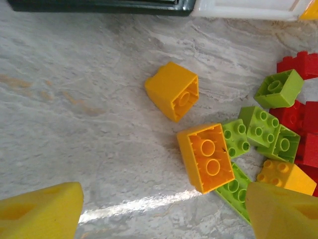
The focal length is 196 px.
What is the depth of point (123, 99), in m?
0.160
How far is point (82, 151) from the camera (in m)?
0.148
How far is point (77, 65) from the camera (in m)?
0.148
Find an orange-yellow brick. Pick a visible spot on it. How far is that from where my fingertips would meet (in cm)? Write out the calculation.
Where the fingertips would meet: pixel (164, 193), depth ≈ 9.3 cm
Orange-yellow brick: pixel (206, 157), depth ≈ 15.8 cm
Ahead = object depth - fingertip depth = 15.8 - 9.3 = 6.5 cm
Right of the fingertips ≈ 3.5 cm
Down from the fingertips ≈ -0.5 cm
Total distance = √(ahead² + right² + down²) = √(6.5² + 3.5² + (-0.5)²) = 7.4 cm
